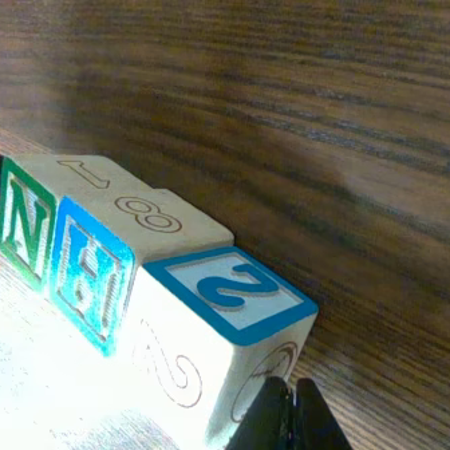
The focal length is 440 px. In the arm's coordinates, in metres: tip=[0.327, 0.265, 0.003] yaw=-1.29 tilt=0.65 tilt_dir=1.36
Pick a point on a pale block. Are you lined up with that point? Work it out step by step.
Pale block: at (220, 319)
Where the gripper would land if lowered straight down: (315, 377)
Error right in the image ≈ -0.004 m
Error up in the image ≈ 0.021 m
Image right, in the arm's axes = (cos(yaw), sin(yaw)) = (cos(-1.29), sin(-1.29)) = (0.277, -0.961)
Image up, in the arm's axes = (-sin(yaw), cos(yaw)) = (0.961, 0.277)
Move = error right * image right + error up * image up = -0.004 * (0.277, -0.961) + 0.021 * (0.961, 0.277) = (0.019, 0.010) m
Target = tip + move = (0.327, 0.265) + (0.019, 0.010) = (0.346, 0.275) m
Length of the move = sqrt(0.019^2 + 0.010^2) = 0.021 m
Lined up (within 0.02 m)? 0.021 >= 0.02, so no
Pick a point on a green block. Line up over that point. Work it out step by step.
Green block: at (27, 201)
Where the gripper would land if lowered straight down: (315, 377)
Error right in the image ≈ -0.067 m
Error up in the image ≈ 0.042 m
Image right, in the arm's axes = (cos(yaw), sin(yaw)) = (cos(-1.29), sin(-1.29)) = (0.277, -0.961)
Image up, in the arm's axes = (-sin(yaw), cos(yaw)) = (0.961, 0.277)
Move = error right * image right + error up * image up = -0.067 * (0.277, -0.961) + 0.042 * (0.961, 0.277) = (0.022, 0.076) m
Target = tip + move = (0.327, 0.265) + (0.022, 0.076) = (0.349, 0.341) m
Length of the move = sqrt(0.022^2 + 0.076^2) = 0.079 m
Lined up before moving (within 0.02 m)? 0.079 >= 0.02, so no
